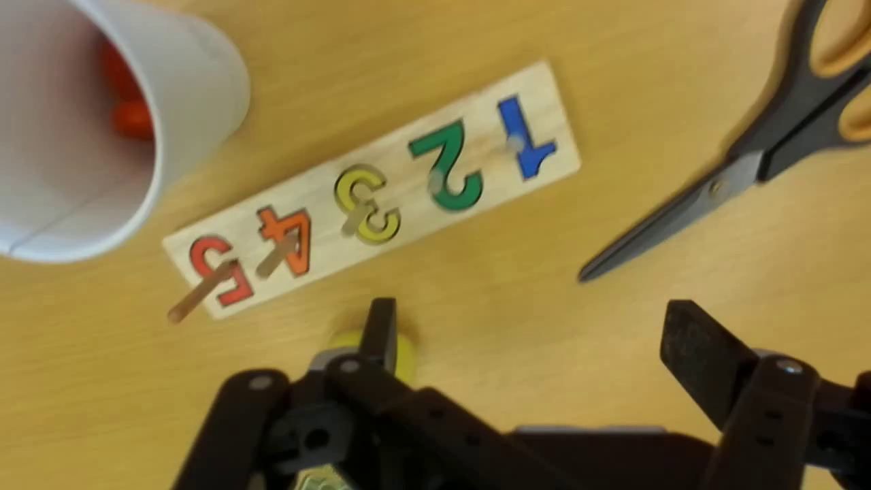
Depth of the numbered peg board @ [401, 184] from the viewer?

24.9 cm

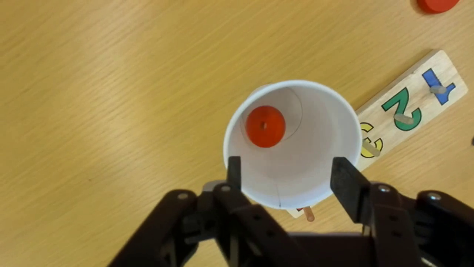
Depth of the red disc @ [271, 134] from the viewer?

24.9 cm

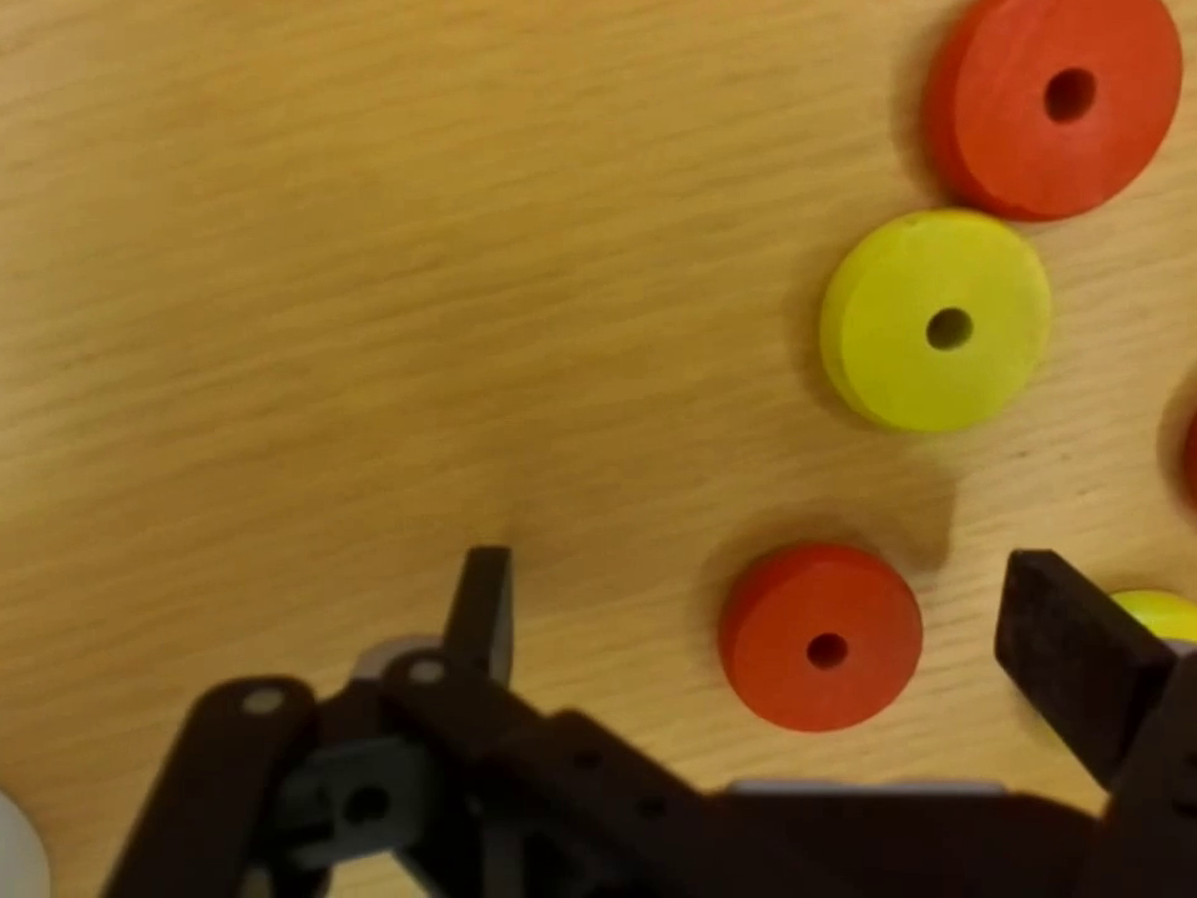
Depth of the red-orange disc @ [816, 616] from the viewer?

16.4 cm

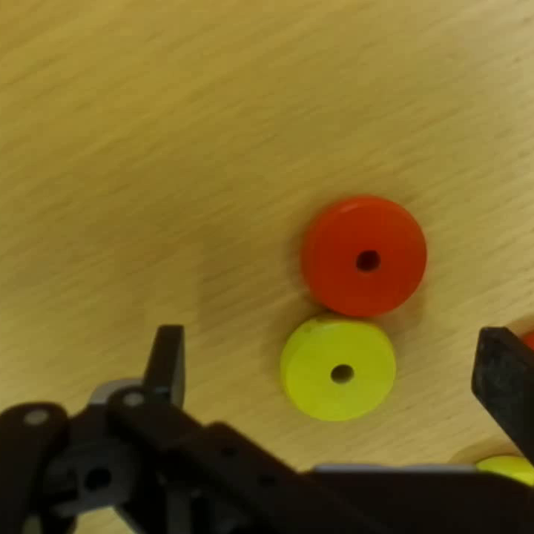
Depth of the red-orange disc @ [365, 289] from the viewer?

16.2 cm

